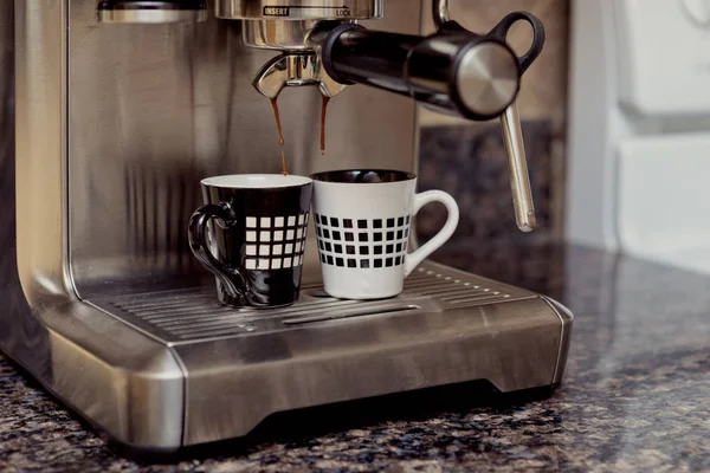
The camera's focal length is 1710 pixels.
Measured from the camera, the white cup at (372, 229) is 41 in away.
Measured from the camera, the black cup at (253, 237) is 40 in away.
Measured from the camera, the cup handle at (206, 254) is 40 in away.
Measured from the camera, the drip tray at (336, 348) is 39 in away.
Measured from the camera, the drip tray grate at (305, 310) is 41 in away.
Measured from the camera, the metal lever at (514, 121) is 38 in away.
